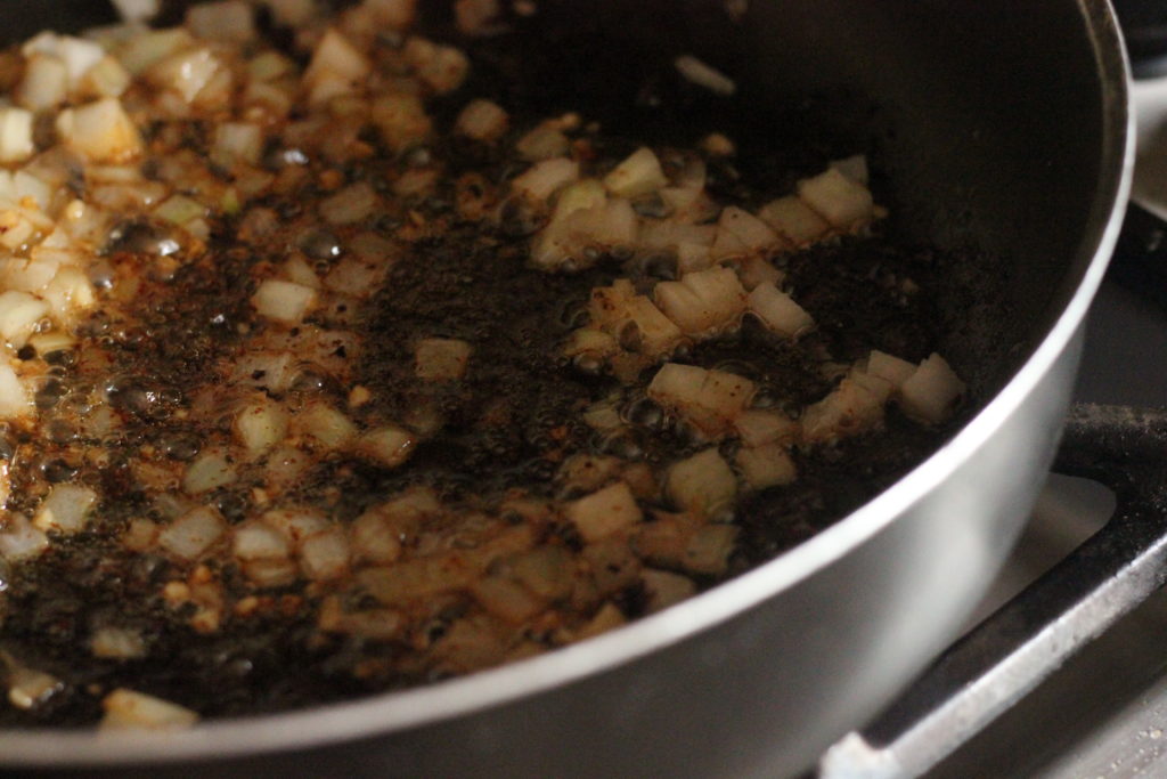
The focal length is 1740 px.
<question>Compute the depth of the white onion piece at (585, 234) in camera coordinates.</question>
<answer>0.242 meters</answer>
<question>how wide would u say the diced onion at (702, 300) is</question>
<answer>0.008 meters</answer>
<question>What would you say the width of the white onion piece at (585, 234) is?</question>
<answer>0.011 meters</answer>
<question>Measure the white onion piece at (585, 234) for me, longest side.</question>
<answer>0.015 meters</answer>
